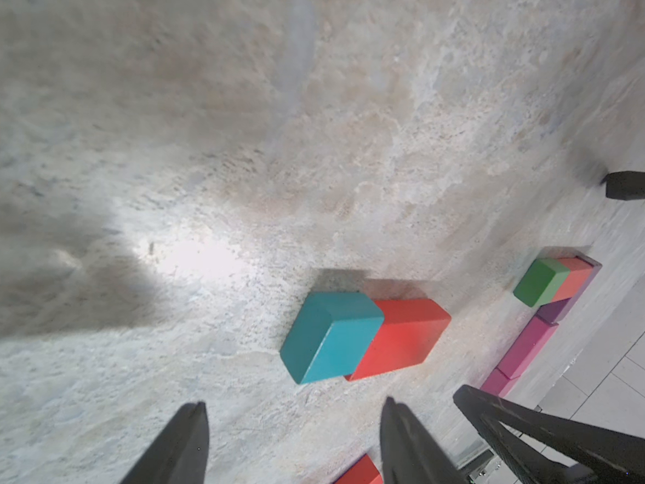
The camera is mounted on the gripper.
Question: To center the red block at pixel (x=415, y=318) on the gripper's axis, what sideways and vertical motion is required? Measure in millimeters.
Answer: right by 52 millimetres, then down by 25 millimetres

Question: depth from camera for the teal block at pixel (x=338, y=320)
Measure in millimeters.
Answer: 125 millimetres

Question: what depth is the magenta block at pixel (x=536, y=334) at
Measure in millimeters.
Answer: 327 millimetres

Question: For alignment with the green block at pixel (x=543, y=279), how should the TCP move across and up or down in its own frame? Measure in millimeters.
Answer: right by 168 millimetres, then down by 65 millimetres

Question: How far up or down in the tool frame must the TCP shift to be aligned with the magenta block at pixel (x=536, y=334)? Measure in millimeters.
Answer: down by 154 millimetres

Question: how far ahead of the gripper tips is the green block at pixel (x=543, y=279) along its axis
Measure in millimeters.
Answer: 140 millimetres

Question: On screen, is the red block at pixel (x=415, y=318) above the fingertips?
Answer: yes

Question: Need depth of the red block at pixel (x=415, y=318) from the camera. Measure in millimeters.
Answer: 161 millimetres

